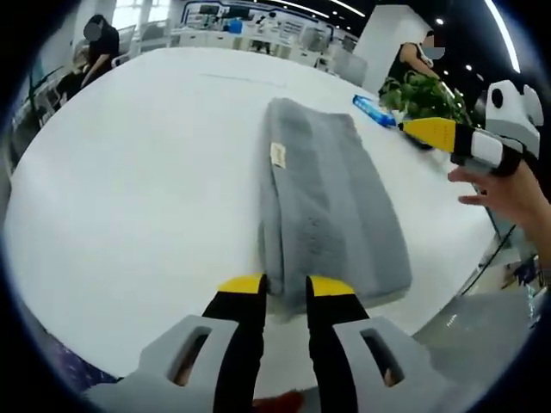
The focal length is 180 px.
Is the separation between the grey folded towel at (331, 206) and the camera under 35 cm? Answer: Yes.
how far apart the grey folded towel at (331, 206) and the small label at (277, 155)
A rough figure will do. Answer: 8 cm.
The blue packet at (374, 112) is how far from the white table at (129, 199)? A rough figure will do. Answer: 66 cm.
For the log: distance between the spot at (318, 134) and the potted plant at (423, 95)? A rough figure will do. Answer: 54 cm.
The white table at (129, 199) or the spot at (256, 65): which one is nearer the camera? Answer: The white table at (129, 199).
